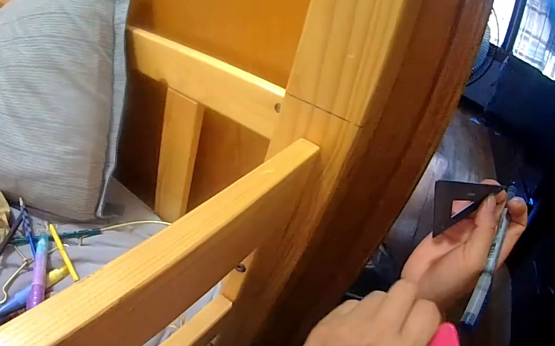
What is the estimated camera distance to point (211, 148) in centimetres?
49.4

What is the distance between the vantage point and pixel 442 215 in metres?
0.234

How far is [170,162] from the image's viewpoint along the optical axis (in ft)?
1.607

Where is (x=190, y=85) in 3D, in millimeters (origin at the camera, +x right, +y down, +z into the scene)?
(-110, -112, 416)

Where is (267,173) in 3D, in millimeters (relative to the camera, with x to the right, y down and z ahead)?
(-7, 0, 223)

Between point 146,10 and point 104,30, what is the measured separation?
0.399 feet

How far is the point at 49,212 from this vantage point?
1.369ft

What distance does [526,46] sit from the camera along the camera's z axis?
8.556 ft

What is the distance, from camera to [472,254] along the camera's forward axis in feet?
0.735

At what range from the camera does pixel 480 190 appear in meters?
0.235

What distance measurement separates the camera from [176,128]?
458 millimetres

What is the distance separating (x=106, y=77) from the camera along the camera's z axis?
0.421 metres

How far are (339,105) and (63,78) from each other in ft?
1.207

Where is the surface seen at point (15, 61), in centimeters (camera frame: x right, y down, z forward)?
(-38.3, -16.2, 37.5)
